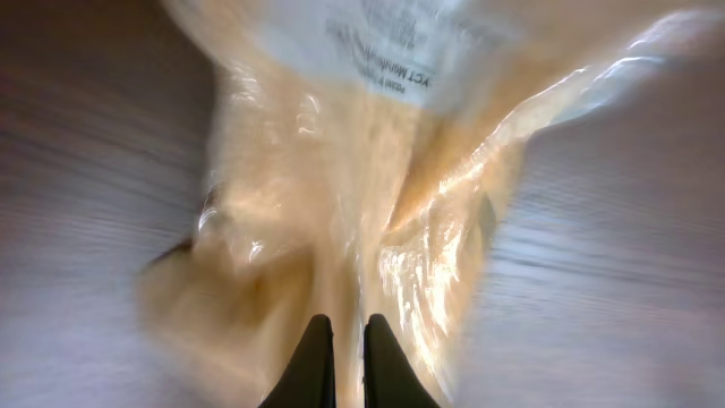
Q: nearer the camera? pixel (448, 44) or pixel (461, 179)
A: Pixel (448, 44).
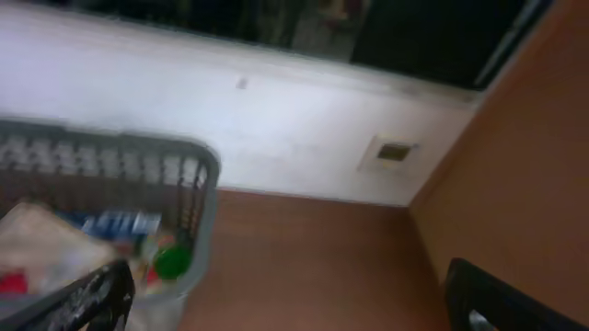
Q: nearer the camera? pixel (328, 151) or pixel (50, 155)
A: Pixel (50, 155).
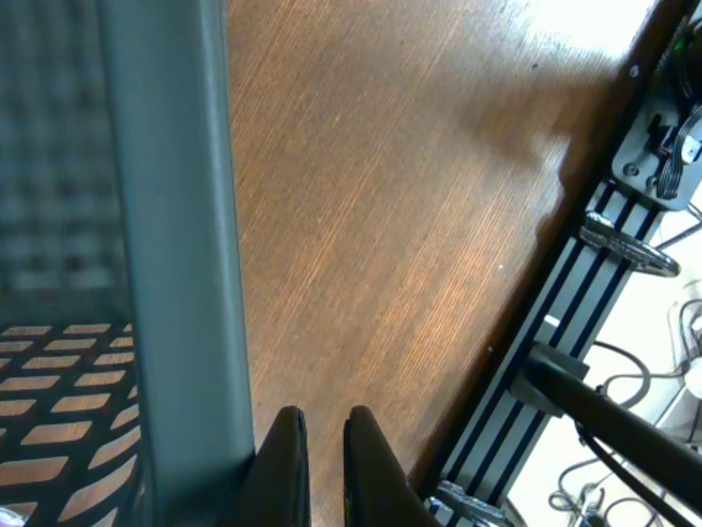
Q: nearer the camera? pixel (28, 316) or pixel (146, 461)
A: Pixel (146, 461).
